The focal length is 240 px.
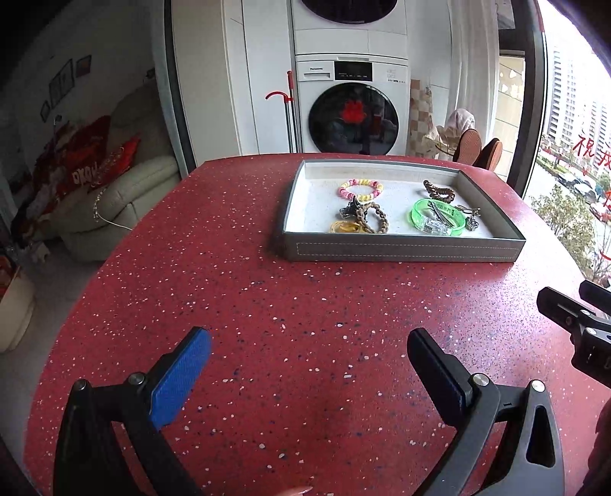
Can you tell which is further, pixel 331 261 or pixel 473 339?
pixel 331 261

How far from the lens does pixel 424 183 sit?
323 millimetres

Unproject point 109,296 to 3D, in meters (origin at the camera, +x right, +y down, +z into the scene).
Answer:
(-0.253, 0.045, 0.219)

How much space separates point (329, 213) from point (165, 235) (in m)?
0.24

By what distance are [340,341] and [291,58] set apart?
4.357 feet

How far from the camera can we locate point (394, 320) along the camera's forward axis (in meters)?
0.18

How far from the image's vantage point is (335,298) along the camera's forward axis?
0.671ft

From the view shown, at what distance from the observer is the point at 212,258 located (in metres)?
0.25

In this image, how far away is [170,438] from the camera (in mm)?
112

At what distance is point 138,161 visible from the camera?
108.1cm

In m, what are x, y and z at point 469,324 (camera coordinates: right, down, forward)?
(0.144, 0.056, 0.169)

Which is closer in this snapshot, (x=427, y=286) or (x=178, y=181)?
(x=427, y=286)

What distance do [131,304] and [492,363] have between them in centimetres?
36.2

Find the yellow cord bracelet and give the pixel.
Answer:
(345,227)

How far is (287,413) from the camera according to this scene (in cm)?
13.4

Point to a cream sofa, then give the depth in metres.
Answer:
(114, 198), 0.710 metres

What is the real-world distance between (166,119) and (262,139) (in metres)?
0.58

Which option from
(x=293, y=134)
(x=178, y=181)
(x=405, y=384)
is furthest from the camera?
(x=178, y=181)

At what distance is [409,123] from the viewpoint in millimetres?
1103
